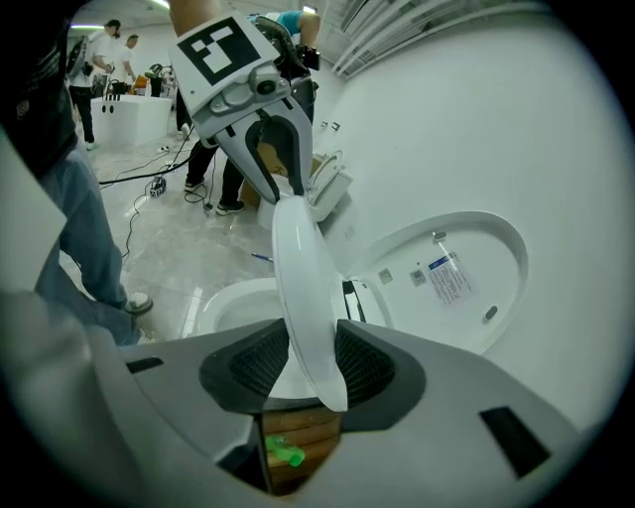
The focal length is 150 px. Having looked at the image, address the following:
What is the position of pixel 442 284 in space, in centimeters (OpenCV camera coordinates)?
(36.3, 10.2, 35.1)

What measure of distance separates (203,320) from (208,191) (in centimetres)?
131.3

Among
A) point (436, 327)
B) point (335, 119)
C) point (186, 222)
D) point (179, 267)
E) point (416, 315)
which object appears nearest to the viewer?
point (436, 327)

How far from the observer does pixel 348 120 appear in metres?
1.759

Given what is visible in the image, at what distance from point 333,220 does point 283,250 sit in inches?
45.44

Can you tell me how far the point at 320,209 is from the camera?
1136 millimetres

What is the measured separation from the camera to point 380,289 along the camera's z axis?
49.5cm

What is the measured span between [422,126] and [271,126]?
105.1cm

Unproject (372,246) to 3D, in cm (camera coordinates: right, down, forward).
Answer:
(19.7, -0.8, 49.9)

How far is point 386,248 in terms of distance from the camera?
0.504m

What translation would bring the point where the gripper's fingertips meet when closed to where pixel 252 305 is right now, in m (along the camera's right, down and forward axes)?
(-0.206, 0.139, 0.366)

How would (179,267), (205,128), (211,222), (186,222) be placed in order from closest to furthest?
(205,128), (179,267), (186,222), (211,222)

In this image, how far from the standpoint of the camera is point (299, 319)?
3.96 inches

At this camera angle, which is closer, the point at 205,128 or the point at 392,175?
the point at 205,128

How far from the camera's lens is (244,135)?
0.393 ft

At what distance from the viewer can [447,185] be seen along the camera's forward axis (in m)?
0.474

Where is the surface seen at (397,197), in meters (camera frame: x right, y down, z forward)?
(0.431, -0.268, 0.712)

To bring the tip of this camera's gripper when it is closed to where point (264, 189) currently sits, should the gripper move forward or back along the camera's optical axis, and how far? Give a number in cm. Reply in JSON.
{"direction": "forward", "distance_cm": 4.3}

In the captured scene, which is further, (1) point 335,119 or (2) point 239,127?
(1) point 335,119

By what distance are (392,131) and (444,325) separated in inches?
49.19

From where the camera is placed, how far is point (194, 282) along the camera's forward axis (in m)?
0.692

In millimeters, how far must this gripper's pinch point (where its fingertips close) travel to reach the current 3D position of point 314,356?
31

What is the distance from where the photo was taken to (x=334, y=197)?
106.7cm

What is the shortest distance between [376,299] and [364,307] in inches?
2.41

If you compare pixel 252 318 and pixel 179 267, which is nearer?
pixel 252 318

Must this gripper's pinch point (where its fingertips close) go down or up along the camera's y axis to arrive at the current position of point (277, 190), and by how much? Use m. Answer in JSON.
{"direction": "up", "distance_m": 0.117}

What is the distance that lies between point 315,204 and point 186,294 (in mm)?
1002
